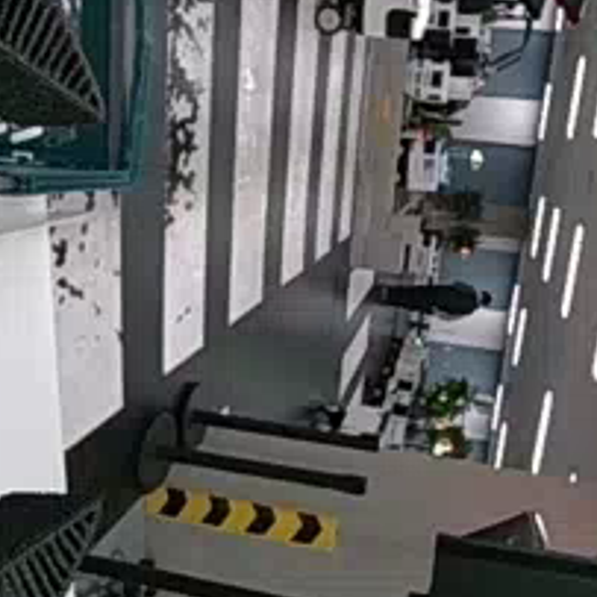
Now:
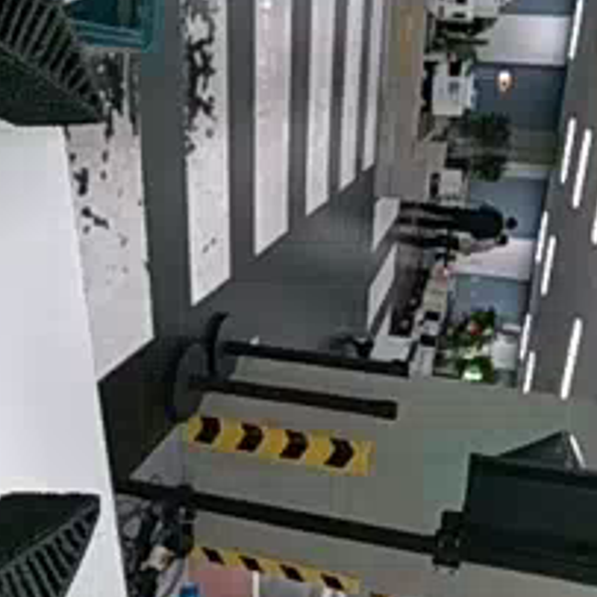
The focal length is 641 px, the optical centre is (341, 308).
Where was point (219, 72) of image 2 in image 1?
[200, 148]
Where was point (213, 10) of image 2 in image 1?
[197, 91]
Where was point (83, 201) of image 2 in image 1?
[60, 272]
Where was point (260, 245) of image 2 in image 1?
[234, 314]
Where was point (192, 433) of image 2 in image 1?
[157, 506]
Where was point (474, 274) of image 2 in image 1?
[448, 344]
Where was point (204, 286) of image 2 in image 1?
[176, 355]
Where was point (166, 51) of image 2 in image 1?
[150, 129]
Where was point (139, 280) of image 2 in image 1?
[112, 350]
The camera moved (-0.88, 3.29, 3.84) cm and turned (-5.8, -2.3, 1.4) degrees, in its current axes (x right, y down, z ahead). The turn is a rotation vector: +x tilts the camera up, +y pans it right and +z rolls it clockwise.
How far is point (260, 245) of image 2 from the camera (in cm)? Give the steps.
Same point in image 1: (234, 314)
Lens distortion: small
With the camera's turn undone = (234, 314) rotated by (5.8, 2.3, -1.4) degrees = (259, 251)
Disparity in y = 251 − 245 = 6 px, too small to triangulate
Depth ≈ 336.7 cm
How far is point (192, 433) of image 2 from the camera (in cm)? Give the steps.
Same point in image 1: (157, 506)
Lens distortion: small
With the camera's turn undone = (157, 506) rotated by (5.8, 2.3, -1.4) degrees = (193, 439)
Disparity in y = 439 − 433 = 6 px, too small to triangulate
Depth ≈ 268.3 cm
